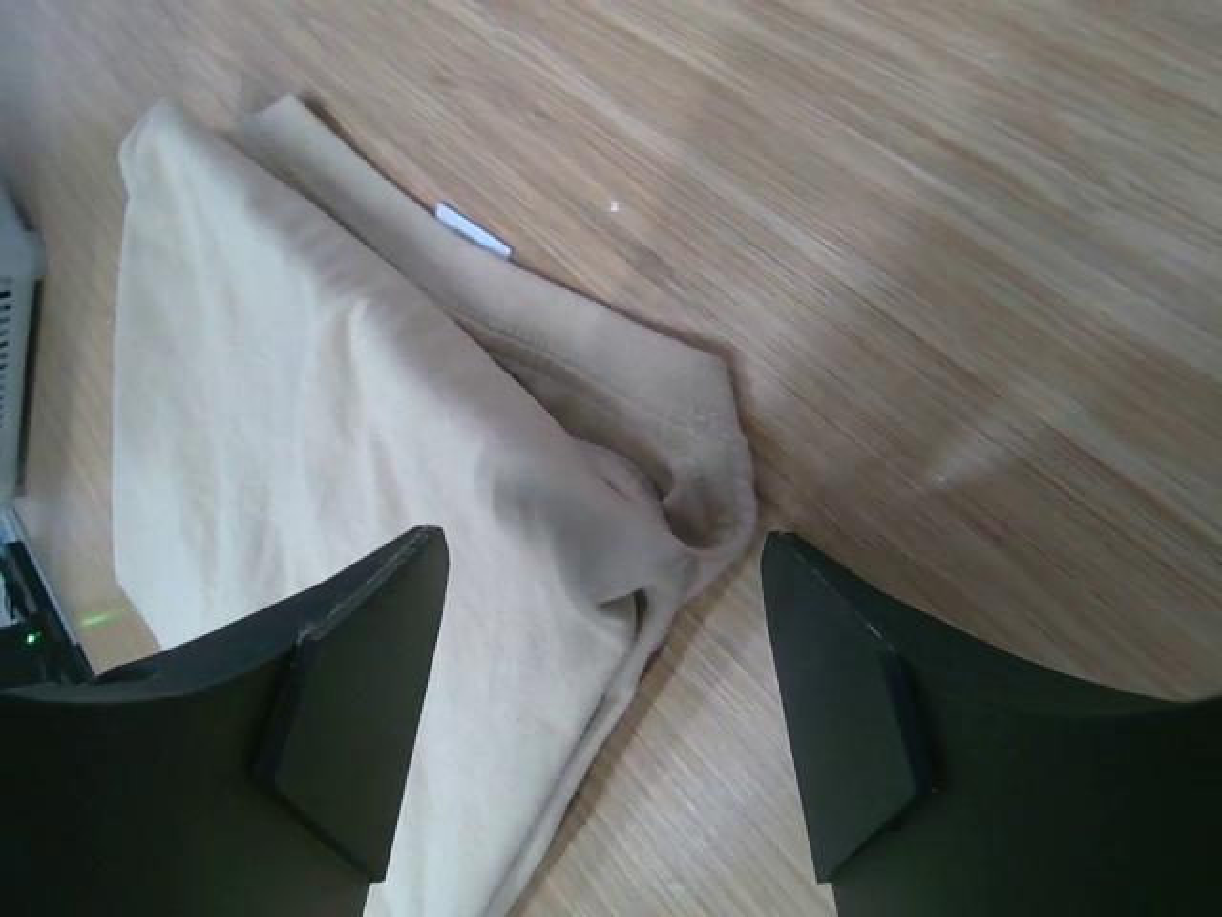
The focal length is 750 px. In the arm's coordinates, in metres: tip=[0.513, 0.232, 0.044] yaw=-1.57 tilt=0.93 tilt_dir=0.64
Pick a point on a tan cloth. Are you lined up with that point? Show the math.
Tan cloth: pixel (340, 381)
Where the gripper would land if it went straight down: (599, 548)
Offset right in the image ≈ -0.084 m
Offset up in the image ≈ 0.029 m
Image right, in the arm's axes = (cos(yaw), sin(yaw)) = (cos(-1.57), sin(-1.57)) = (0.001, -1.000)
Image up, in the arm's axes = (-sin(yaw), cos(yaw)) = (1.000, 0.001)
Move = offset right × image right + offset up × image up = -0.084 × (0.001, -1.000) + 0.029 × (1.000, 0.001) = (0.029, 0.084) m
New position = tip + move = (0.513, 0.232) + (0.029, 0.084) = (0.542, 0.316) m
Distance to move = √(0.029² + 0.084²) = 0.089 m
Lined up (within 0.02 m)? 0.089 ≥ 0.02, so no
